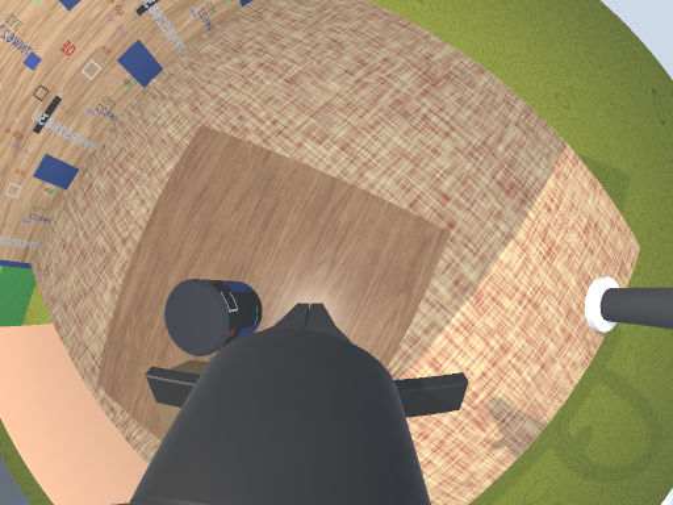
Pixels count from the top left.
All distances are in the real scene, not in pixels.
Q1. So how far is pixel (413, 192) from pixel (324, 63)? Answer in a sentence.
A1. The distance of pixel (413, 192) from pixel (324, 63) is about 25.6 centimetres.

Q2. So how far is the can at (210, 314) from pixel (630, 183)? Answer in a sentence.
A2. The distance of the can at (210, 314) from pixel (630, 183) is about 201.2 centimetres.

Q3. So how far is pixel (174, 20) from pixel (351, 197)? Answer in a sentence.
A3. The distance of pixel (174, 20) from pixel (351, 197) is about 48.1 centimetres.

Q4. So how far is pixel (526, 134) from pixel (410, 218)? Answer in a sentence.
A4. The distance of pixel (526, 134) from pixel (410, 218) is about 25.8 centimetres.

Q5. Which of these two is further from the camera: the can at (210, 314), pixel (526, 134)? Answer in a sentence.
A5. Checking the can at (210, 314) against pixel (526, 134), the farther from the camera turns out to be pixel (526, 134).

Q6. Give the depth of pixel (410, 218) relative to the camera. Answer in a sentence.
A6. Pixel (410, 218) lies at roughly 34.4 centimetres from the camera.

